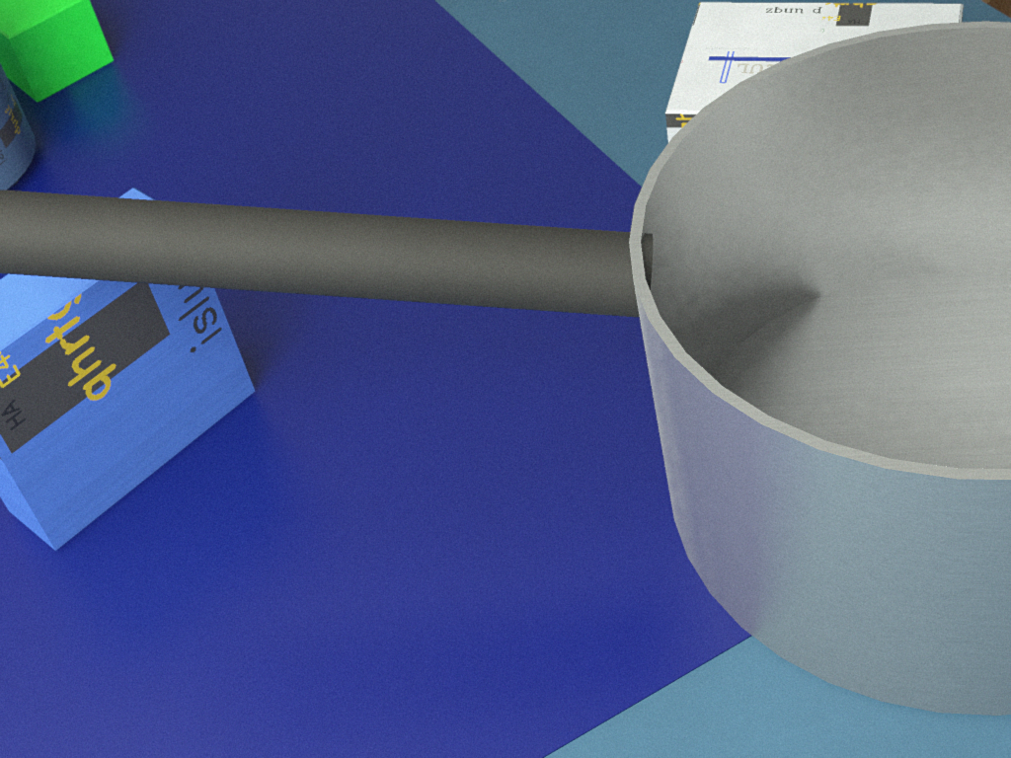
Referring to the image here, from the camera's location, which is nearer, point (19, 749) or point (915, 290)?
point (19, 749)

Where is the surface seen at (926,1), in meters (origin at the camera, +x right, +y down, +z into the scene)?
(0.167, -0.150, 0.611)

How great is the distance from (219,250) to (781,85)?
16.6 centimetres

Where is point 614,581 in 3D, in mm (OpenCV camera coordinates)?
(31, 58, 436)

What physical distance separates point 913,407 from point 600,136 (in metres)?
0.182

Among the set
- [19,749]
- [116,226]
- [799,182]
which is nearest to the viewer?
[116,226]

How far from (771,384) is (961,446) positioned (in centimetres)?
6.0

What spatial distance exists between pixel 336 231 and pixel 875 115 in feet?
0.556

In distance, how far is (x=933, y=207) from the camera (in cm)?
47.9

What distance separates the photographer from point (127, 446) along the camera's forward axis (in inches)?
18.96

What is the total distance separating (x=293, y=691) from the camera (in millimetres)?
428

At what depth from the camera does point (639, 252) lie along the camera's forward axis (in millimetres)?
389

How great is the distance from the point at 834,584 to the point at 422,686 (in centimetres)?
12.0

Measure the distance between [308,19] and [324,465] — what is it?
0.874 ft

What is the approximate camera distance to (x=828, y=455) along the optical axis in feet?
1.097

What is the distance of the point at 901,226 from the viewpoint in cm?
48.4

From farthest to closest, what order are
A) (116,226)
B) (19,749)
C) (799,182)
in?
1. (799,182)
2. (19,749)
3. (116,226)

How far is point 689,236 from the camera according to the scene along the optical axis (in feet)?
1.440

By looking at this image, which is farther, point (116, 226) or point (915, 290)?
point (915, 290)

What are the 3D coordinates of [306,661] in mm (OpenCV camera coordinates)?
(-56, 80, 434)

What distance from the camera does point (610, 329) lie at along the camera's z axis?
0.509 meters

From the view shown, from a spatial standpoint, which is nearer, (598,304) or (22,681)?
(598,304)

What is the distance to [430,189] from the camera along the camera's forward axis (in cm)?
57.7
